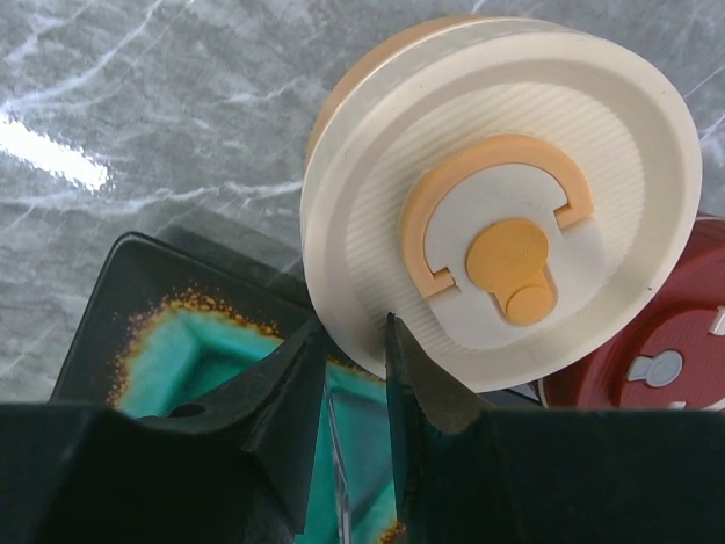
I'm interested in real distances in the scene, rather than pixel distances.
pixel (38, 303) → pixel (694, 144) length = 235 millimetres.
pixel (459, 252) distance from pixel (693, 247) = 93 millimetres.
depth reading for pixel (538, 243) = 135 millimetres.
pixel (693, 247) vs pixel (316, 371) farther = Pixel (693, 247).
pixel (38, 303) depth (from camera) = 183 millimetres.
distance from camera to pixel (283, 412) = 85 millimetres.
